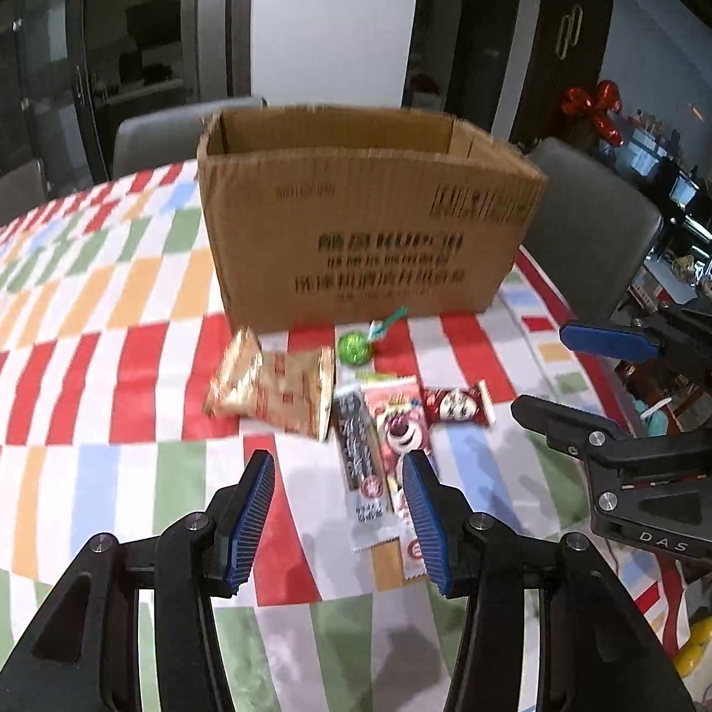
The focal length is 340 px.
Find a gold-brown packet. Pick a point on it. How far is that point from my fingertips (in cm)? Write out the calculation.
Where the fingertips would meet: pixel (337, 460), depth: about 13.1 cm
Gold-brown packet: pixel (277, 389), depth: about 20.5 cm
Ahead = object depth - fingertip depth = 20.5 - 13.1 = 7.4 cm
Right of the fingertips: about -3.7 cm
Down from the fingertips: about -2.4 cm
Straight-line distance = sqrt(ahead^2 + right^2 + down^2) = sqrt(7.4^2 + (-3.7)^2 + (-2.4)^2) = 8.6 cm
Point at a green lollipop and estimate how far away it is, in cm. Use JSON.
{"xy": [356, 346], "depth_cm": 24.1}
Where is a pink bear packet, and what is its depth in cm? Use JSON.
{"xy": [400, 433], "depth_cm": 20.5}
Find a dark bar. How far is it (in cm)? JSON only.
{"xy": [357, 449], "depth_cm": 20.2}
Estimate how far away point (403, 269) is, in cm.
23.2
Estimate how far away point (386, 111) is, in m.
0.243
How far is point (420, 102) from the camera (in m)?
2.470
